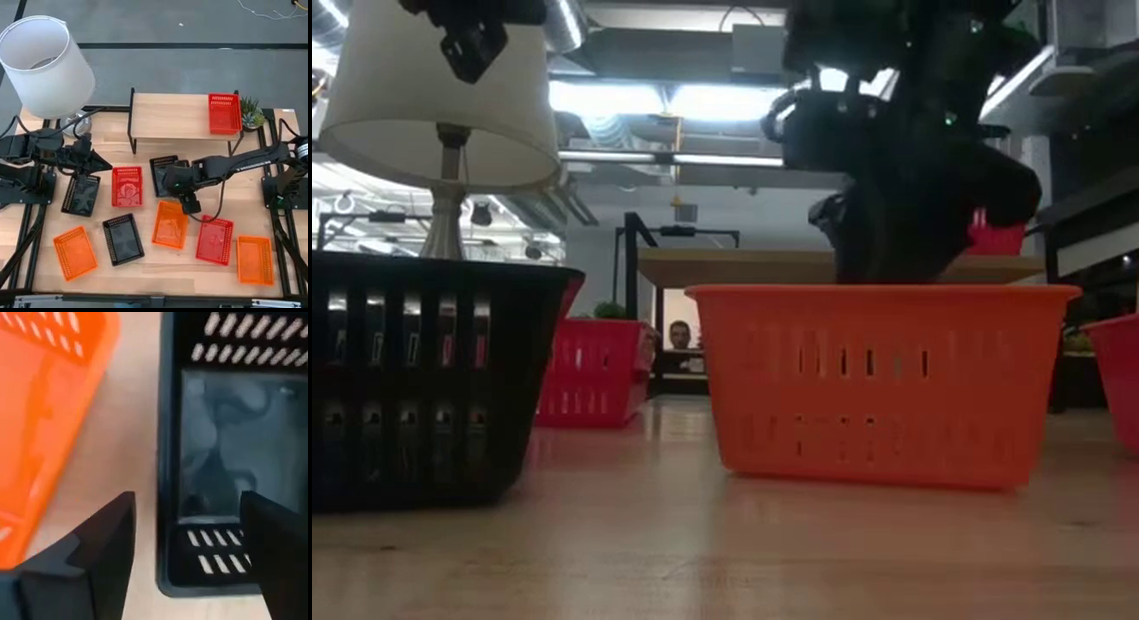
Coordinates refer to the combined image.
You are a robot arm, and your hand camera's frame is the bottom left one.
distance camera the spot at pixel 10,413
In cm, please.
In this image, the depth of the spot at pixel 10,413 is roughly 15.6 centimeters.

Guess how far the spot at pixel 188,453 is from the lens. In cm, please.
The spot at pixel 188,453 has a depth from the camera of 16.3 centimeters.

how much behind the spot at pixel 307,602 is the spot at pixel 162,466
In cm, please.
The range offset of the spot at pixel 162,466 beyond the spot at pixel 307,602 is 4.8 centimeters.

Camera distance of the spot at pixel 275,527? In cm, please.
The camera sees the spot at pixel 275,527 at a depth of 8.0 centimeters.

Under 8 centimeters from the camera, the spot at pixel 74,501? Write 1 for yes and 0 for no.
0

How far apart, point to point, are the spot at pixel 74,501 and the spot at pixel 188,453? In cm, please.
The real-world distance between the spot at pixel 74,501 and the spot at pixel 188,453 is approximately 6.5 centimeters.

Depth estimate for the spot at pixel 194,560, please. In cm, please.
Relative to the camera, the spot at pixel 194,560 sits at a depth of 13.1 centimeters.

